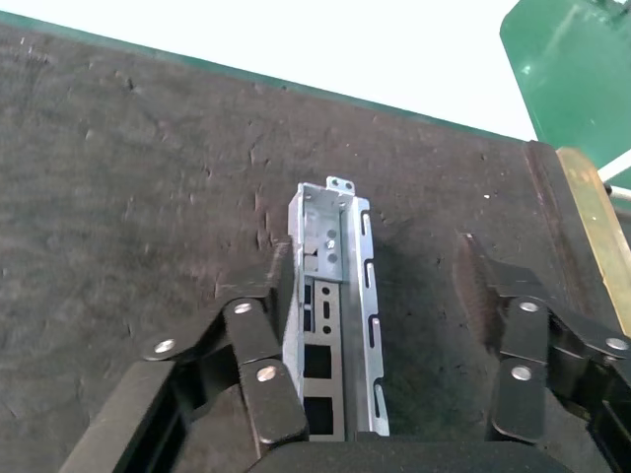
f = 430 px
[request] So how much further back is the surface at x=462, y=155 than the surface at x=47, y=439, then, in inches? Use a full sentence.
[reply] Seen from the camera, the surface at x=462, y=155 lies further off than the surface at x=47, y=439 by about 5.4 inches.
[request] Can you tell me which is farther away, the surface at x=50, y=248 or the surface at x=415, y=450? Use a full sentence.
[reply] Checking the surface at x=50, y=248 against the surface at x=415, y=450, the farther from the camera turns out to be the surface at x=50, y=248.
[request] Which of the surface at x=358, y=158 and the surface at x=338, y=365 is at the front, depth-wise? Use a full sentence.
[reply] Comparing the surface at x=358, y=158 and the surface at x=338, y=365, the smaller distance from the camera belongs to the surface at x=338, y=365.
[request] What's the depth of the surface at x=47, y=304 in this frame, in inches? Use a full sentence.
[reply] The surface at x=47, y=304 sits 6.0 inches from the camera.
